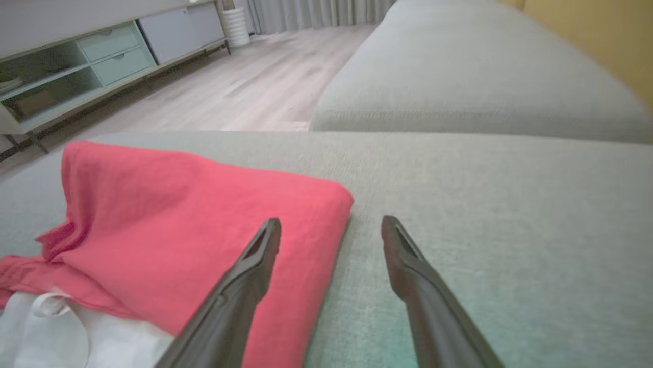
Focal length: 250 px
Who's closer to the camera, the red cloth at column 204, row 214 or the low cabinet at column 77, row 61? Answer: Going with the red cloth.
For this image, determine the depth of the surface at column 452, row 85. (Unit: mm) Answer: Estimated at 412 millimetres.
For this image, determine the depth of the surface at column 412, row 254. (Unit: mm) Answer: 87 millimetres.
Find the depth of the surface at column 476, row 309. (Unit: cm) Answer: Roughly 12.4 centimetres.
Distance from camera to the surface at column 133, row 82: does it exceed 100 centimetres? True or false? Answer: true
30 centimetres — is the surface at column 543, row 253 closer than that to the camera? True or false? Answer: true
